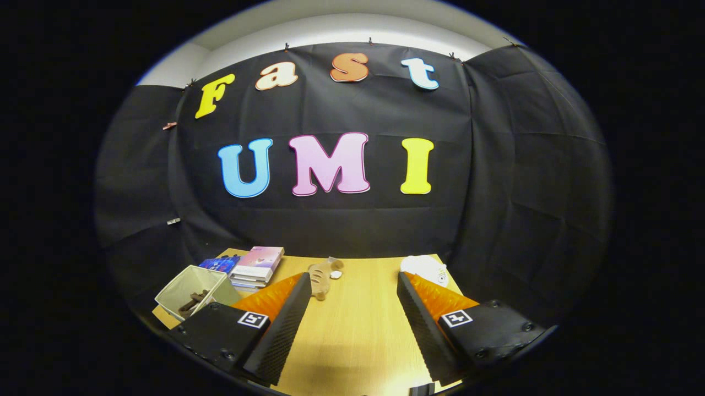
> Depth of the small plush toy seen at (x=322, y=275) from the viewer in centimeters?
60.4
> Please report the distance between the lens and the table seen at (x=352, y=330). [centimeters]
39.5
> Does the point at (x=231, y=186) appear closer to the camera than the point at (x=324, y=85) in this picture? Write 1 for yes and 0 for no.
0
> Which of the point at (x=342, y=95) and the point at (x=207, y=231) is at the greater distance from the camera?
point at (x=207, y=231)
> What distance separates the point at (x=322, y=241) from the camera in centimeters?
88.3
> How much distance separates the camera from the point at (x=434, y=109) in centimeters?
74.0
> Could you tell me how far apart the table seen at (x=352, y=330) and the point at (x=340, y=78) really are in centimeters?
117.0
